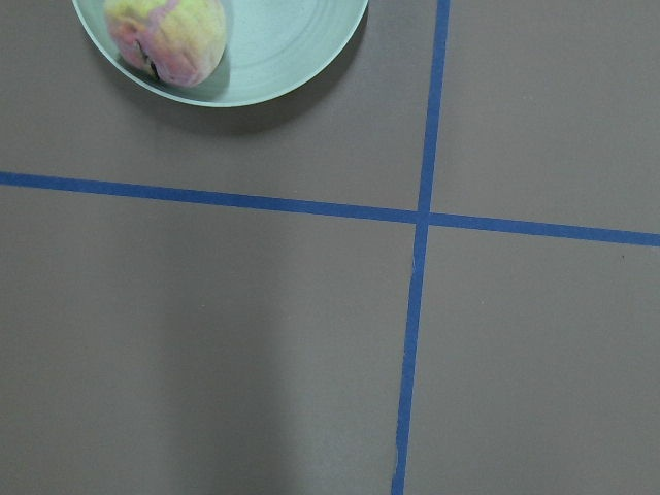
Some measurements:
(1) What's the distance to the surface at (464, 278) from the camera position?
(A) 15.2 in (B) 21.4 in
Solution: (A) 15.2 in
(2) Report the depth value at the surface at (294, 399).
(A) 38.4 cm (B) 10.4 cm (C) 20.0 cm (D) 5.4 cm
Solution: (A) 38.4 cm
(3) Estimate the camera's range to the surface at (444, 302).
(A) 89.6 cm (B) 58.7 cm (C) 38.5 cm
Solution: (C) 38.5 cm
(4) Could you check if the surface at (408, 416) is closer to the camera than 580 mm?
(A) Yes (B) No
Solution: (A) Yes
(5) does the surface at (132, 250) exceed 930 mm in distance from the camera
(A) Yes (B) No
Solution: (B) No
